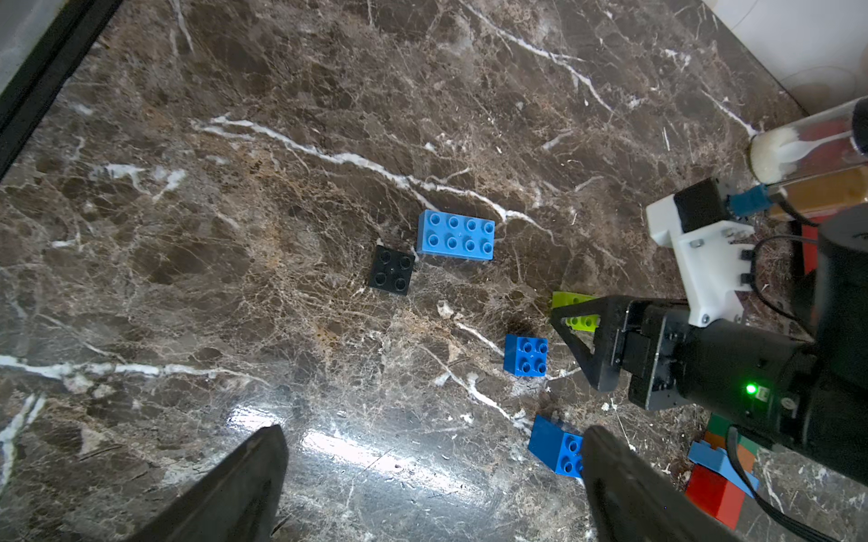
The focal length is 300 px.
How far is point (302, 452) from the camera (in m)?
0.230
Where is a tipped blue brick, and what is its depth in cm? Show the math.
Position in the image: (556, 445)
Edge pixels: (548, 467), (566, 432)
Span in pixels = √((566 - 548)² + (467 - 432)²) = 39 px
Physical span ≈ 3.3 cm
Depth = focal length × physical span / span in pixels = 300 × 3.3 / 39 = 25.4 cm
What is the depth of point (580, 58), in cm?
32.4
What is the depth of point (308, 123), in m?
0.240
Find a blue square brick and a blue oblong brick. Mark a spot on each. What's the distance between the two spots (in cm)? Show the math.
Blue square brick: pixel (525, 355), depth ≈ 26.7 cm
Blue oblong brick: pixel (456, 234), depth ≈ 25.3 cm
Offset across the image ≈ 11.6 cm
Depth offset = 26.7 - 25.3 = 1.4 cm
Distance = √(offset across the image² + depth offset²) = √(11.6² + 1.4²) = 11.7 cm
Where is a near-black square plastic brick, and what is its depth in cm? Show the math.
Position in the image: (391, 269)
Edge pixels: (386, 291), (396, 250)
Span in pixels = √((396 - 386)² + (291 - 250)²) = 42 px
Physical span ≈ 3.1 cm
Depth = focal length × physical span / span in pixels = 300 × 3.1 / 42 = 22.1 cm
